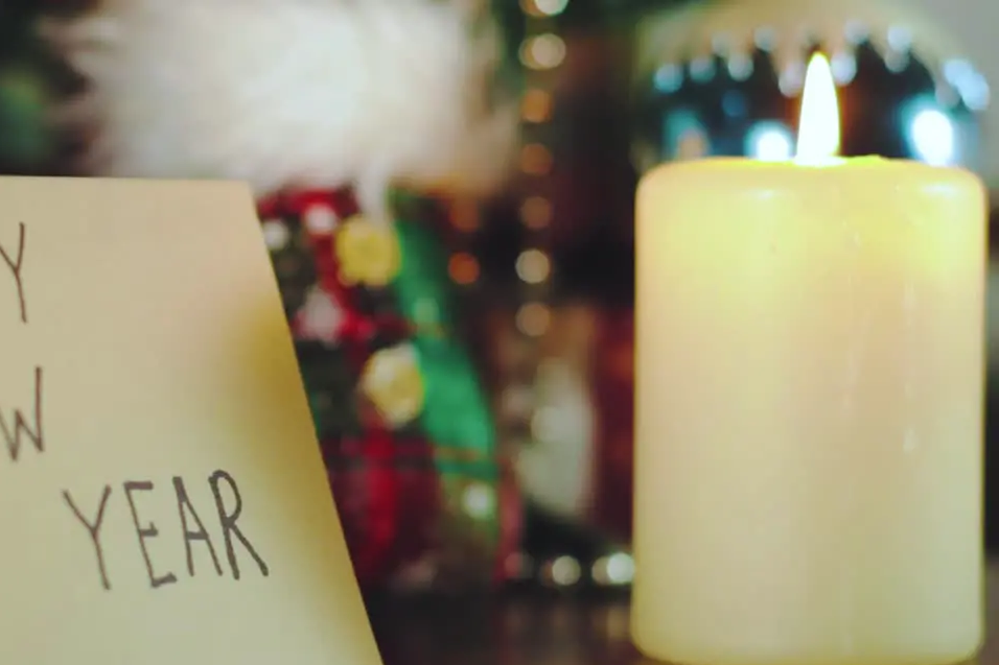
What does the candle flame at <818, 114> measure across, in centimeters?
roughly 0.8 cm
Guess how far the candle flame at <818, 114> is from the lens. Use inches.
roughly 17.5 in
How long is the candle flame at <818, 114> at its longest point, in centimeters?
roughly 2.0 cm
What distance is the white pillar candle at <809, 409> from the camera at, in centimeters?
roughly 42.6 cm
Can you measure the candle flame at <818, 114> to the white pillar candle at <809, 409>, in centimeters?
roughly 5.9 cm
